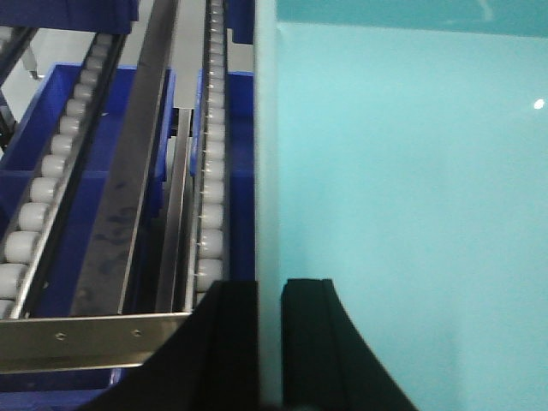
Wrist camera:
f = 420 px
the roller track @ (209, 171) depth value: 48.0 cm
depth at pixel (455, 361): 17.3 cm
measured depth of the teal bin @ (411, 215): 19.9 cm
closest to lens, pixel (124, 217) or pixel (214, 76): Pixel (124, 217)
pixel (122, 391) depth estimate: 6.8 cm
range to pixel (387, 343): 17.4 cm
